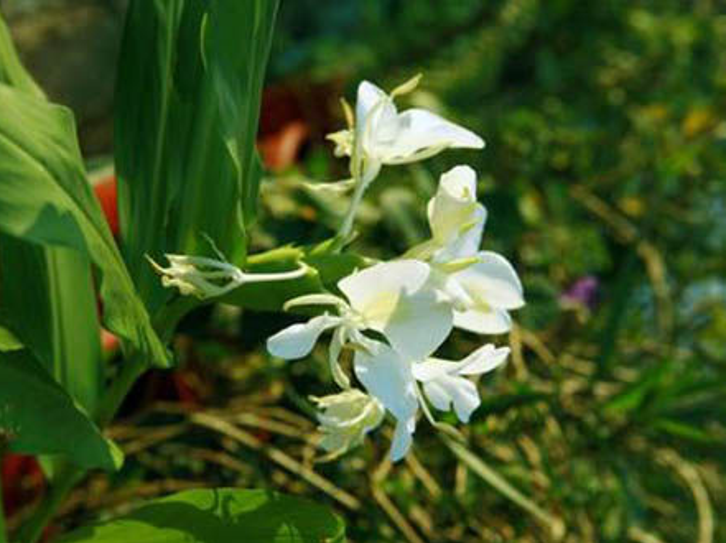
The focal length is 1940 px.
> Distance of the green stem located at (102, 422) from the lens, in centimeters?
Looking through the camera, the green stem located at (102, 422) is about 99.5 centimetres away.
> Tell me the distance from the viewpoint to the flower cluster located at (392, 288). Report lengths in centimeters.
From where the picture was taken, the flower cluster located at (392, 288) is about 83.9 centimetres away.
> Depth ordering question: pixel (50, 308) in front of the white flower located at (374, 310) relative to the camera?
no
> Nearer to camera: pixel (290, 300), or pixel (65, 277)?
Checking pixel (290, 300) against pixel (65, 277), the one with less depth is pixel (290, 300).
